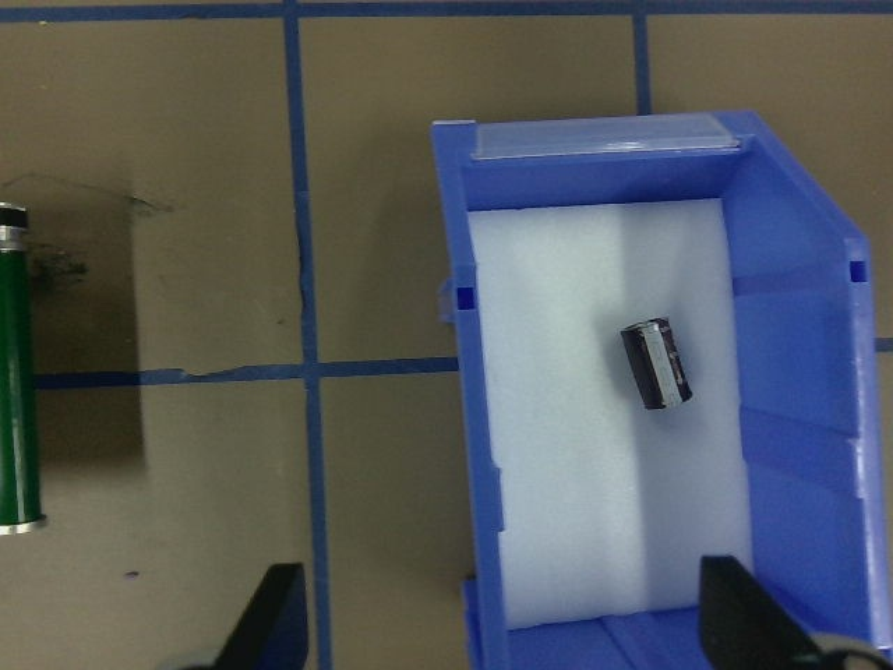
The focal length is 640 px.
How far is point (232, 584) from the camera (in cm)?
42.7
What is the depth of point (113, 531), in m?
0.421
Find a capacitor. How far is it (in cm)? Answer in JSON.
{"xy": [652, 355], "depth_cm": 42.4}
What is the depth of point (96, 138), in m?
0.420
